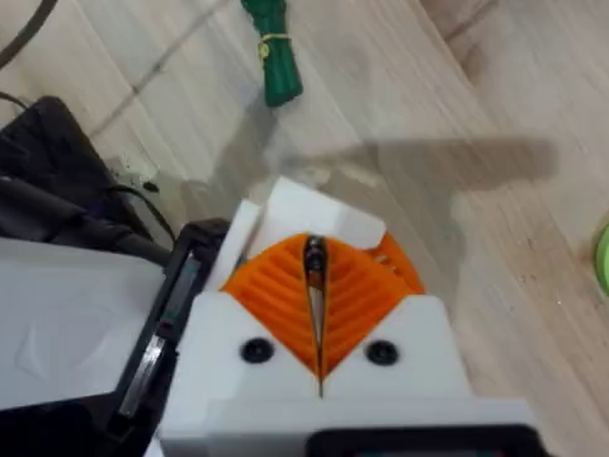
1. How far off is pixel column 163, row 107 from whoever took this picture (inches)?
Around 15.2 in
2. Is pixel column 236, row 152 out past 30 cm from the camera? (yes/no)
Yes
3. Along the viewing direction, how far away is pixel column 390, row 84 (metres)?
Around 0.355 m
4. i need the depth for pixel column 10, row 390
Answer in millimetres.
Around 157 mm
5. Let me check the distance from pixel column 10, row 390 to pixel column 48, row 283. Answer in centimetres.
Around 3.8 cm
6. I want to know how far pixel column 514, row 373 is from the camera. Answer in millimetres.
Around 372 mm
